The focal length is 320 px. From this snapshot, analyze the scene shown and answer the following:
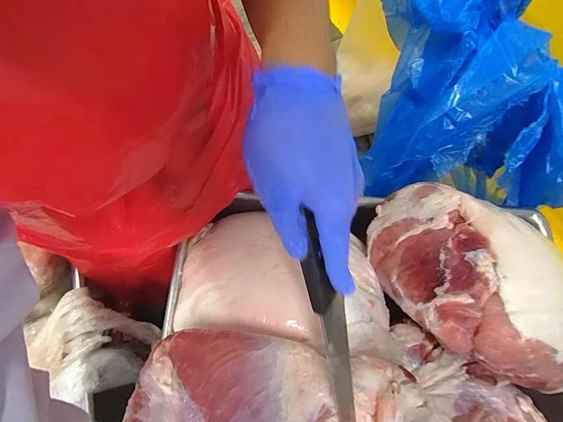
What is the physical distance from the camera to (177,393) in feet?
1.032

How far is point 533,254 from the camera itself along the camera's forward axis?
0.366 metres

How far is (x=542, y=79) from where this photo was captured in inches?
21.21

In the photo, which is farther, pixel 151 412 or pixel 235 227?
pixel 235 227

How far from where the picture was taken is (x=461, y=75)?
1.848ft

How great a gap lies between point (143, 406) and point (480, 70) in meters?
0.679

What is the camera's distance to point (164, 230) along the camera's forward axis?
0.388 m

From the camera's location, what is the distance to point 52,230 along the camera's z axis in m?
0.322

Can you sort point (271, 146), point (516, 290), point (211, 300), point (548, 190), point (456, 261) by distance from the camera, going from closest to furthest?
1. point (271, 146)
2. point (516, 290)
3. point (456, 261)
4. point (211, 300)
5. point (548, 190)

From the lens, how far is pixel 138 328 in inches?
21.34

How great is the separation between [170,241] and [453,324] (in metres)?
0.359

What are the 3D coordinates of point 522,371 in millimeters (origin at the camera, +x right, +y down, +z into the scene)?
(264, 176, 360)

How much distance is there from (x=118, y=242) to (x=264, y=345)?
0.669ft

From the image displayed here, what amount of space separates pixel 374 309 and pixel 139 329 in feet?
1.273

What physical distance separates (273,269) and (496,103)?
47.6 centimetres

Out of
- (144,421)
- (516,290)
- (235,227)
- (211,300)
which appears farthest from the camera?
(235,227)

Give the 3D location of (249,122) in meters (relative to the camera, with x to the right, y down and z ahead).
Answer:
(-0.020, -0.055, 0.200)

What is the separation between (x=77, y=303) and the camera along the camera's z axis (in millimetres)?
477

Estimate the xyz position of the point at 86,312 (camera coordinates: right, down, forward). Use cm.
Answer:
(-29.4, 15.4, 47.8)

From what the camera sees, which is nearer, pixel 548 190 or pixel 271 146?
pixel 271 146

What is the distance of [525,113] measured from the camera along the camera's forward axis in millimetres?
594

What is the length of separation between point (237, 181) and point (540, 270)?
38.6cm

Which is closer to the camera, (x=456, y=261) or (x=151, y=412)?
(x=151, y=412)
